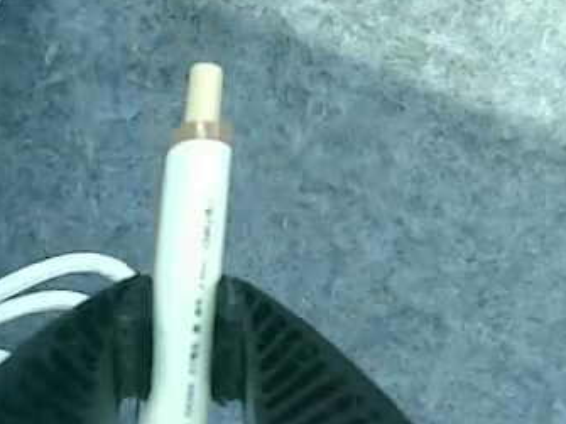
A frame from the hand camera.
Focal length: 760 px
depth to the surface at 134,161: 25.0 centimetres
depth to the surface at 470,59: 24.6 centimetres
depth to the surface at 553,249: 25.9 centimetres
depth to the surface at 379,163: 25.2 centimetres
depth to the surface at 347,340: 26.4 centimetres
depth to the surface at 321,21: 24.2 centimetres
